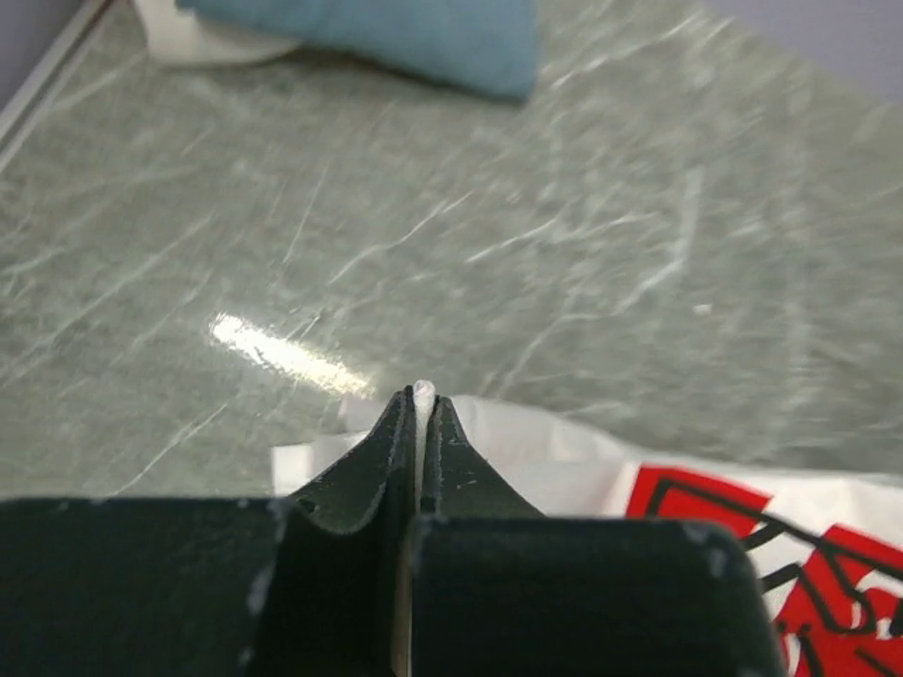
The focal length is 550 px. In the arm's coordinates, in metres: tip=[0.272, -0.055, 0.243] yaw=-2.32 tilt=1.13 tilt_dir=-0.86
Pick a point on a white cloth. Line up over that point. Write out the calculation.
White cloth: pixel (184, 38)
Spot straight below the gripper: (359, 448)
Offset right in the picture ≈ -0.137 m
Offset up in the picture ≈ 0.270 m
Picture right, in the arm's axes = (cos(yaw), sin(yaw)) = (cos(-2.32), sin(-2.32)) = (-0.681, -0.732)
Picture up, in the arm's axes = (-sin(yaw), cos(yaw)) = (0.732, -0.681)
Move = offset right * picture right + offset up * picture up = -0.137 * (-0.681, -0.732) + 0.270 * (0.732, -0.681) = (0.291, -0.084) m
Target = tip + move = (0.272, -0.055) + (0.291, -0.084) = (0.563, -0.139) m
Length of the move = sqrt(0.291^2 + (-0.084)^2) = 0.303 m
Already lined up (within 0.02 m)? 0.303 >= 0.02, so no
